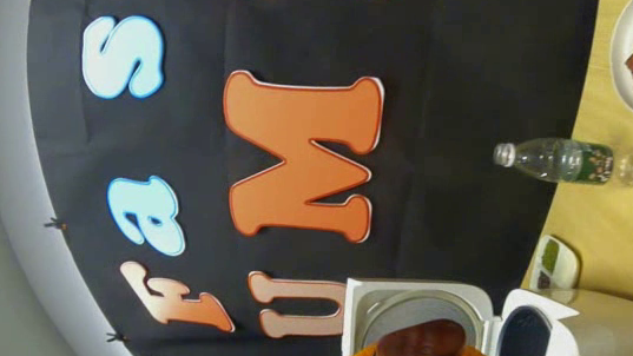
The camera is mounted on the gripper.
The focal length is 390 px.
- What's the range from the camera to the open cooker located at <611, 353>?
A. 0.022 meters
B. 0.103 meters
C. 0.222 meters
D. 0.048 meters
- C
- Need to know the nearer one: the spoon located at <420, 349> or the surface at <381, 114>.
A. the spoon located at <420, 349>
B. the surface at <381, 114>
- A
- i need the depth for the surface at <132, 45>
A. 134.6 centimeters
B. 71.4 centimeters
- B
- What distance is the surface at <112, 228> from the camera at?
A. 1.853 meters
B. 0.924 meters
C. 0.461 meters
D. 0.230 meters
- B
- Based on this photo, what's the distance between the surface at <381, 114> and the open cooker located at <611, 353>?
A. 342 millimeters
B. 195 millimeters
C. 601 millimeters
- C
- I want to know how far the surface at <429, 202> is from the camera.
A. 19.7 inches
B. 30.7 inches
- B
